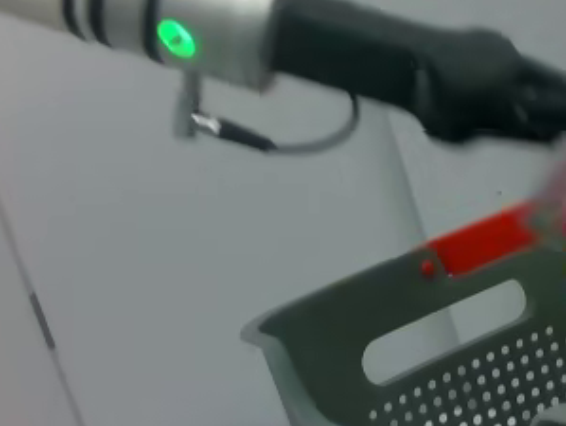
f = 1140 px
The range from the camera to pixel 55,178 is 86.0cm.
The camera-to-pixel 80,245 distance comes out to 86.8cm.
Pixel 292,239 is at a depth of 91.9cm.
